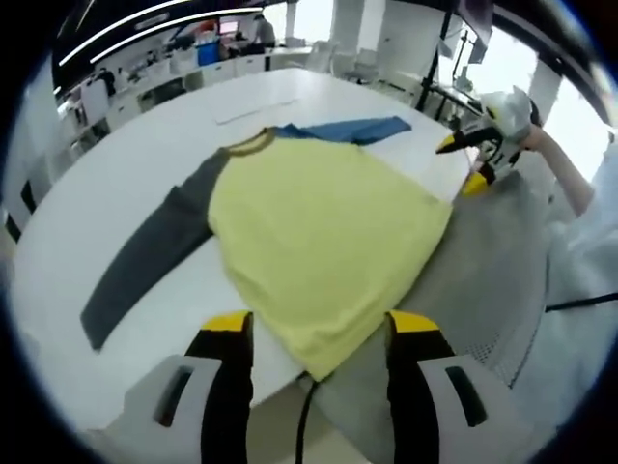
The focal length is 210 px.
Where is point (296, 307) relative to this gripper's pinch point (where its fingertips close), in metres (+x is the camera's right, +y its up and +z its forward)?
(-0.020, -0.042, 0.097)

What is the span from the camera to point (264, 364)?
0.179 metres

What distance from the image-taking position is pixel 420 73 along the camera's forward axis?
3.142m

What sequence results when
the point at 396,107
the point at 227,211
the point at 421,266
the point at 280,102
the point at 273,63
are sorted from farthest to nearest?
the point at 273,63, the point at 396,107, the point at 280,102, the point at 227,211, the point at 421,266

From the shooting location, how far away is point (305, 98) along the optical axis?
63.7cm

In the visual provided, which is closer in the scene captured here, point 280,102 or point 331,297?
point 331,297

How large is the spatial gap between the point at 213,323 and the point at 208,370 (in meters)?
0.037

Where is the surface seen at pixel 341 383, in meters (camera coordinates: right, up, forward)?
(0.026, -0.169, 0.173)

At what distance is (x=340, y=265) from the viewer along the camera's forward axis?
0.254m

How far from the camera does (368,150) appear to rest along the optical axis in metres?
0.440

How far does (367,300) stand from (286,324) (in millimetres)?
99

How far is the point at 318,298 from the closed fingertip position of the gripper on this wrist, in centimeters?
10.9

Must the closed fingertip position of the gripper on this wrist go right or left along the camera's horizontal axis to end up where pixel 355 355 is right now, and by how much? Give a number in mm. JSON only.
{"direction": "right", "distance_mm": 46}

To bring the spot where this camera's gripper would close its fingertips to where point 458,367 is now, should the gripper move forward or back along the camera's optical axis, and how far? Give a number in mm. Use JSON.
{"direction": "back", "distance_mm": 75}

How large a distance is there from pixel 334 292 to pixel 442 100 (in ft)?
6.364

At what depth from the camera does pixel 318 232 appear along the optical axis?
0.932 feet

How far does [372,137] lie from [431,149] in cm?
19.1

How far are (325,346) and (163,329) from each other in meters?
0.204

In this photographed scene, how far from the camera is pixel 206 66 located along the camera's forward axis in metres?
1.463

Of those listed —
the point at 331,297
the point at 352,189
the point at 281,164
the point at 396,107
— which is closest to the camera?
the point at 331,297

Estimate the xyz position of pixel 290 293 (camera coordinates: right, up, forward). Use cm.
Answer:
(-3.1, -7.8, 23.1)

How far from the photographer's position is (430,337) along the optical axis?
7.3 cm

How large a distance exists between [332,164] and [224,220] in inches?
8.85

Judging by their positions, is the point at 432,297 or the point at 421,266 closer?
the point at 432,297

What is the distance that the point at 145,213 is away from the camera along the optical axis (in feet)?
0.925

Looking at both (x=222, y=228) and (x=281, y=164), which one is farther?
(x=281, y=164)

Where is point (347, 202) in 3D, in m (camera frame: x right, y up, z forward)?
(0.048, 0.038, 0.324)
